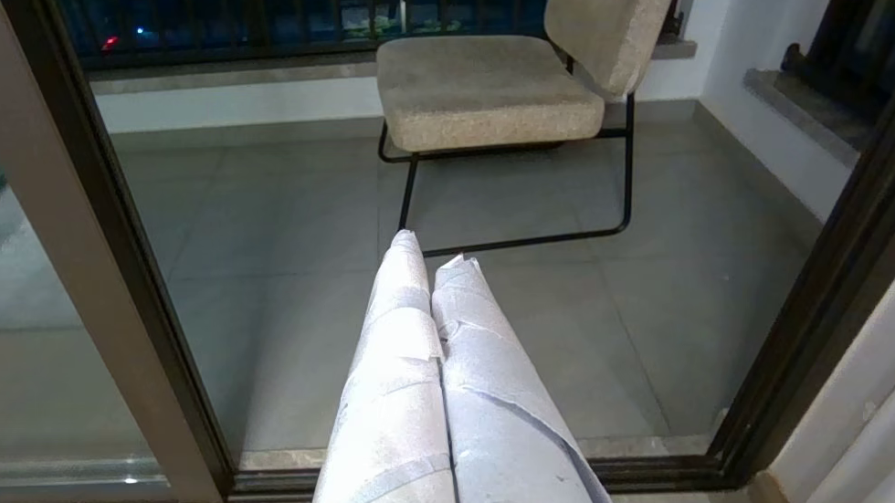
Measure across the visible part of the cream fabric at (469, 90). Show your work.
Real size ≈ 52.4 cm
Edges: (380, 97), (579, 82)
Apparent size = sqrt((579 - 380)^2 + (97 - 82)^2) = 200 px
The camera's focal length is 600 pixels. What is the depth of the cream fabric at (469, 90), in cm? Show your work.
Distance from the camera = focal length * real size / apparent size = 600 * 52.4 / 200 = 157.2 cm
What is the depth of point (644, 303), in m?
1.501
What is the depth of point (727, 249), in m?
1.634
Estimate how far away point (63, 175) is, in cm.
65.1
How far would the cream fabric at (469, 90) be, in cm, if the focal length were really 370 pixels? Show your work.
Distance from the camera = focal length * real size / apparent size = 370 * 52.4 / 200 = 96.9 cm
